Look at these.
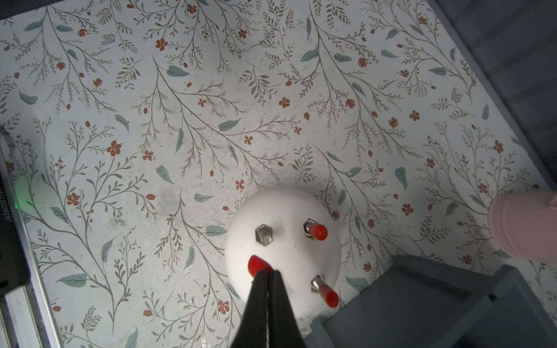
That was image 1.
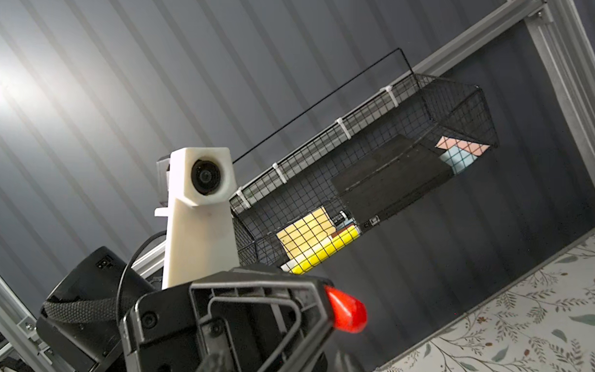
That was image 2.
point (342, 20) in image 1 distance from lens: 34 cm.
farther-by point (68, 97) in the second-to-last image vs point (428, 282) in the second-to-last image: 6 cm.
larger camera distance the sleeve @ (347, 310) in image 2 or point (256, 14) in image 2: Point (256, 14) in image 2.
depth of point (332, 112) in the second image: 54 cm.
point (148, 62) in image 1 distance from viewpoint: 29 cm.
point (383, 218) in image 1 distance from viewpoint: 28 cm.
